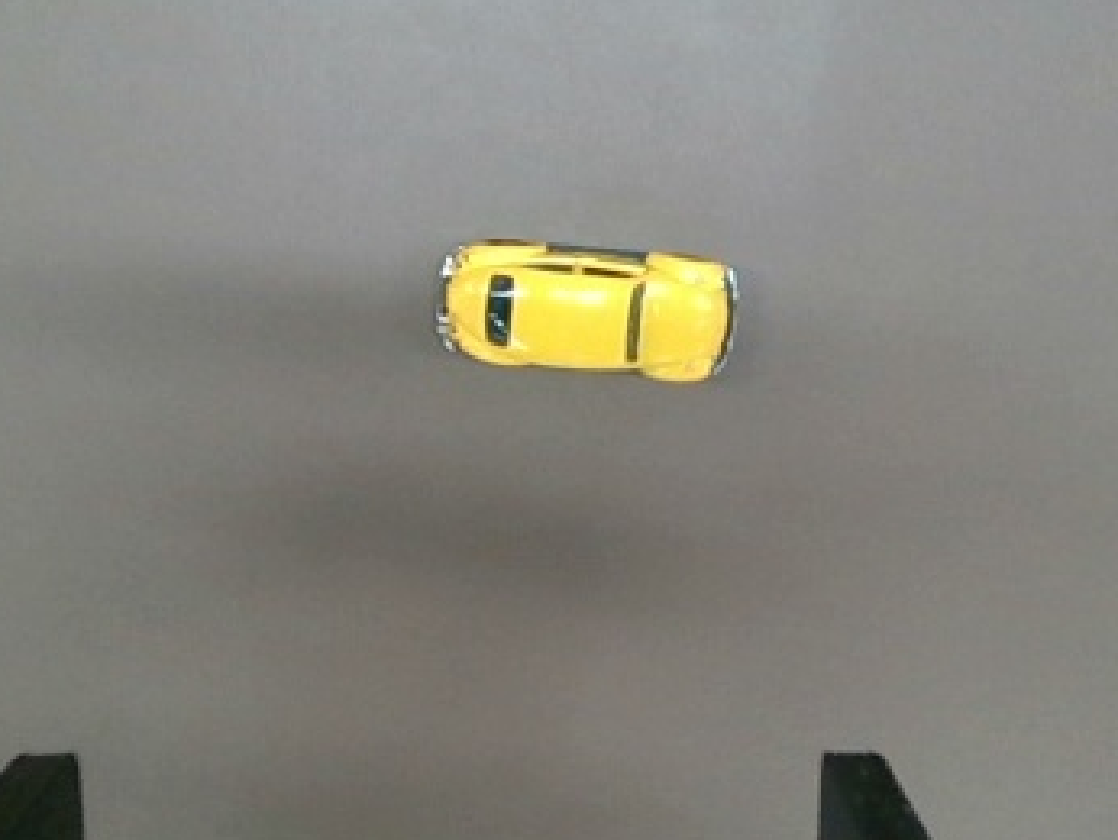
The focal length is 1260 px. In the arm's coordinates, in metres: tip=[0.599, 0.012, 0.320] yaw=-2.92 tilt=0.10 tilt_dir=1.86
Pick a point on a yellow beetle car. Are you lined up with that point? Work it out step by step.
Yellow beetle car: pixel (518, 305)
Spot straight below the gripper: (498, 327)
Gap right in the picture ≈ 0.007 m
Gap up in the picture ≈ 0.009 m
Picture right, in the arm's axes = (cos(yaw), sin(yaw)) = (cos(-2.92), sin(-2.92)) = (-0.976, -0.220)
Picture up, in the arm's axes = (-sin(yaw), cos(yaw)) = (0.220, -0.976)
Move = gap right × picture right + gap up × picture up = 0.007 × (-0.976, -0.220) + 0.009 × (0.220, -0.976) = (-0.005, -0.010) m
Goal = tip + move = (0.599, 0.012) + (-0.005, -0.010) = (0.594, 0.002) m
Distance to move = √((-0.005)² + (-0.010)²) = 0.011 m
Lined up (within 0.02 m)? 0.011 < 0.02, so yes
